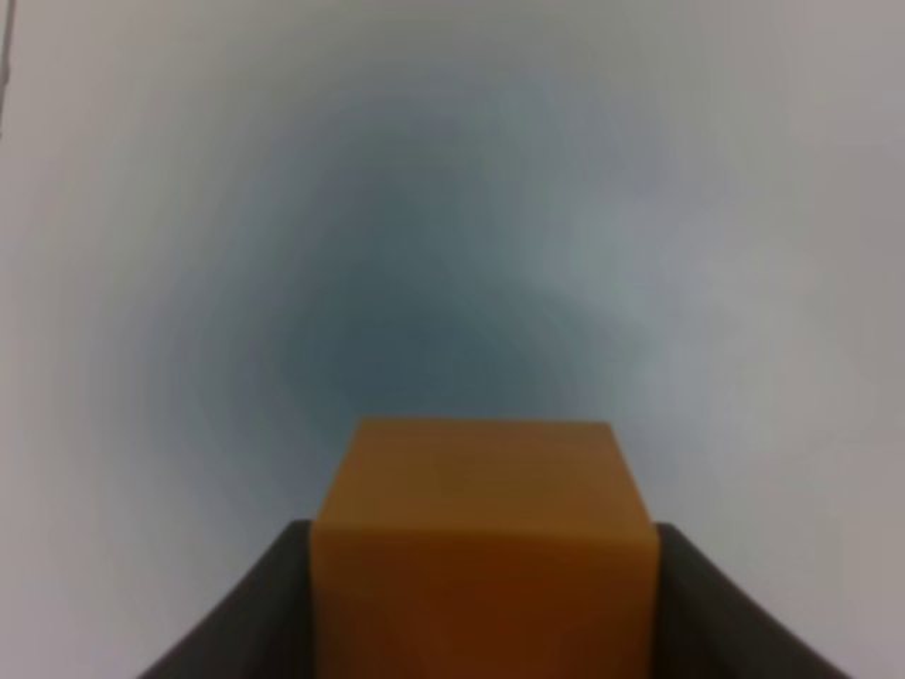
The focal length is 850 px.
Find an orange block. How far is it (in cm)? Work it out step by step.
Pixel: (485, 550)
Opposite edges: (311, 549), (658, 549)
Apparent span = 658 - 311 = 347 px
Actual span ≈ 4.2 cm
Distance from the camera = focal length · actual span / apparent span = 850 · 4.2 / 347 = 10.3 cm
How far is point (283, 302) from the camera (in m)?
0.26
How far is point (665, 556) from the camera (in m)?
0.11
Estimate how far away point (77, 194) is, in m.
0.26
